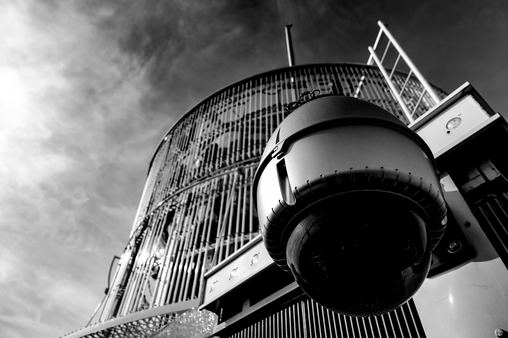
Q: Could you tell me the width of the tinted camera dome lens? (Unit: centimeters) Number only.
A: 15.9
Q: Could you tell me the width of the dome security camera? (Unit: centimeters) Number only.
A: 20.7
Q: I'd like the distance from the camera to the dome security camera. (Unit: centimeters) Number only.
A: 46.8
